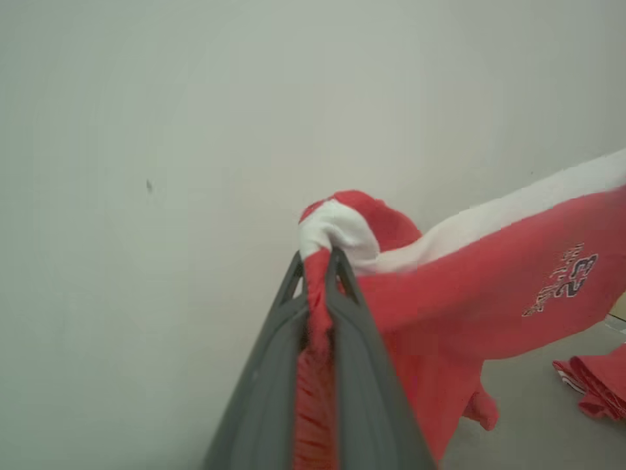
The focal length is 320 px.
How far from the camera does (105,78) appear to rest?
29.7cm

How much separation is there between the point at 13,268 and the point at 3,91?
6.11 inches

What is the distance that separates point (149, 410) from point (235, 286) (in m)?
0.162

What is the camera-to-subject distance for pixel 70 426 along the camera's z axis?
0.946 ft

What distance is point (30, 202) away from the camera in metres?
0.235

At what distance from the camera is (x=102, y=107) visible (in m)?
0.294

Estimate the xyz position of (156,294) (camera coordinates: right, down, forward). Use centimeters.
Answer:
(-14.9, 5.7, 29.9)

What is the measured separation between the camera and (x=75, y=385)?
0.282 m

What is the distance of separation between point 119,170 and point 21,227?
84 millimetres

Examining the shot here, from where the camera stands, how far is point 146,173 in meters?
0.273

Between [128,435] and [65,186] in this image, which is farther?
[128,435]

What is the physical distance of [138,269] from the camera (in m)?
0.284

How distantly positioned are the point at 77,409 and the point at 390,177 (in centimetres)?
42.3

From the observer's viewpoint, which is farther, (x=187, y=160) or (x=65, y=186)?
(x=187, y=160)

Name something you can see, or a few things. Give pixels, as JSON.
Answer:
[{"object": "garment", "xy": [515, 273]}, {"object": "white band", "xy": [503, 215]}]

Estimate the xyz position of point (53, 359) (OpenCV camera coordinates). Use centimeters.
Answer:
(-23.1, 11.0, 26.7)

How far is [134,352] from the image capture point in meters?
0.304

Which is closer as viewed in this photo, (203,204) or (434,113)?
(203,204)
